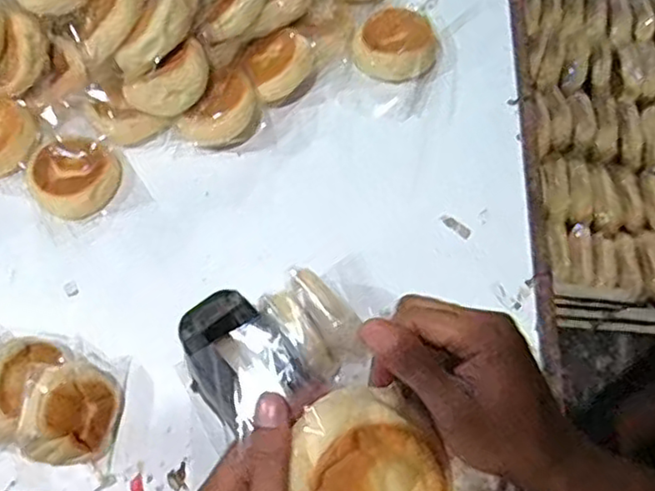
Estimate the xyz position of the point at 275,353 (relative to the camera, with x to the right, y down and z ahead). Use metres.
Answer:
(-0.045, 0.092, 0.561)

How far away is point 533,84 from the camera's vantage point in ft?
3.462

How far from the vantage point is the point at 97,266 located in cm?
70.9

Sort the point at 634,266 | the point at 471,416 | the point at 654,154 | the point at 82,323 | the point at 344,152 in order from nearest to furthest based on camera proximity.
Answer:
the point at 471,416
the point at 82,323
the point at 344,152
the point at 634,266
the point at 654,154

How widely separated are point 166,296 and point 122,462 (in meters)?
0.175

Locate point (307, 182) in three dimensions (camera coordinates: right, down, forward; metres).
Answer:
(-0.024, -0.071, 0.762)

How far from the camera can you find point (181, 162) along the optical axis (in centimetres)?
75.8

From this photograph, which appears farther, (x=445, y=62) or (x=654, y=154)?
(x=654, y=154)

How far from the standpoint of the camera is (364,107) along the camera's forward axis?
0.796 metres

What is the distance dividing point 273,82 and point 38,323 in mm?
376

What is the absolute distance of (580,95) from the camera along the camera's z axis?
1070 millimetres

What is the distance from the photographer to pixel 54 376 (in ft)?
1.891

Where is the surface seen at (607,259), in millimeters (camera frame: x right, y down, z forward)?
(383, 21, 935)

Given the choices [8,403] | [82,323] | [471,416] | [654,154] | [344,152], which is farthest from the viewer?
[654,154]

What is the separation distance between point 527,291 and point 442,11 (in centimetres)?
39.4

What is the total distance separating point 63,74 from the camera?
0.781 metres

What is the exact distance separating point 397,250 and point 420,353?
37.7 cm

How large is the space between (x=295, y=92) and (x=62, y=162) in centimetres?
28.0

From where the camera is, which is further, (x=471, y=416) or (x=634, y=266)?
(x=634, y=266)

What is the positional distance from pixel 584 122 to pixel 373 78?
42.2 cm

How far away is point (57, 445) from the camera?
22.21 inches

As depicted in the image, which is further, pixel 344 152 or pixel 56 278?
pixel 344 152

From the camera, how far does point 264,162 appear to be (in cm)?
76.5
